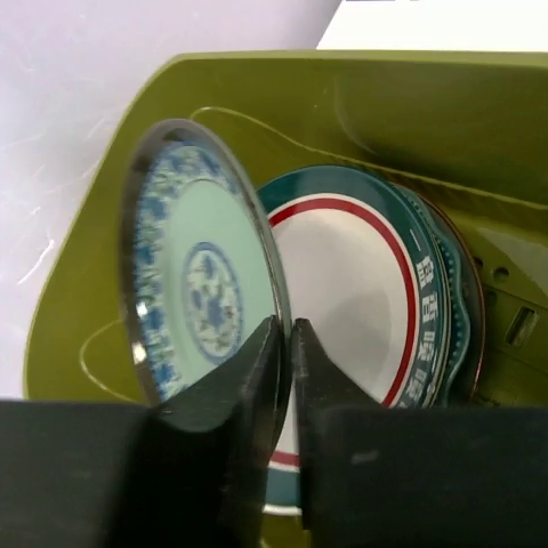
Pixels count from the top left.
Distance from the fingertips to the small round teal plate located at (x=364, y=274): 10 cm.
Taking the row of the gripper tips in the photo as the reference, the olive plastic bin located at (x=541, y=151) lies above it.
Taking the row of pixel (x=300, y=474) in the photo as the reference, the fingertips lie above it.
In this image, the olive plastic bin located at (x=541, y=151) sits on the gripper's right.
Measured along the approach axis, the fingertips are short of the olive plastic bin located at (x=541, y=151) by 7 cm.
